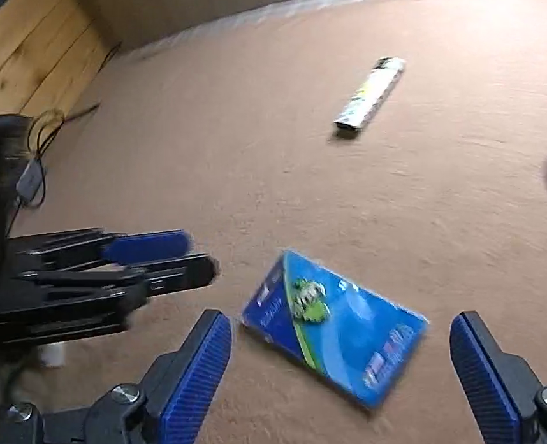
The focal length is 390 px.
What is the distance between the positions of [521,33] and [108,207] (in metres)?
0.454

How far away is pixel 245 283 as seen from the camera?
27.2 centimetres

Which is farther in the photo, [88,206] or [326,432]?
[88,206]

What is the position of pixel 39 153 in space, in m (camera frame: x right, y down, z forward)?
(-0.452, -0.125, 0.650)

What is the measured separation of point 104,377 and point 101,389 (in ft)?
0.038

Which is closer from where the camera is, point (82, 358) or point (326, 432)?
point (326, 432)

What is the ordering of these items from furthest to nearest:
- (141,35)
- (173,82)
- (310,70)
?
(141,35) → (173,82) → (310,70)

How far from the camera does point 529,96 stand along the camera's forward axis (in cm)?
22.9

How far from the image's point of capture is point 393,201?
0.804ft

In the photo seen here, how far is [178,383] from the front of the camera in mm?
85

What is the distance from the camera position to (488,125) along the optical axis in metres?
0.236

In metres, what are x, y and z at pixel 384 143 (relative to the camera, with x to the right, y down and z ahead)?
(0.080, -0.057, 0.273)

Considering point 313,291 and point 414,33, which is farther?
point 414,33

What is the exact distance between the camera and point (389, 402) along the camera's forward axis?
186 mm

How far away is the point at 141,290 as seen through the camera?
0.196 meters

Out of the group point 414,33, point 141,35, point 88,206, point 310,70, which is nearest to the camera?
point 414,33

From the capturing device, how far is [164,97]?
49.3 cm

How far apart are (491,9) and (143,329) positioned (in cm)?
42.2

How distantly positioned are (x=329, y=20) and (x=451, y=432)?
411mm

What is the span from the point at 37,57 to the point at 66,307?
2.286 feet

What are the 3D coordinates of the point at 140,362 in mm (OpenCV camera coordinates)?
(-108, 110, 286)

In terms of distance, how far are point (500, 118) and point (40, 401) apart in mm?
491

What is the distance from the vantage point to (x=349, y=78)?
1.080ft
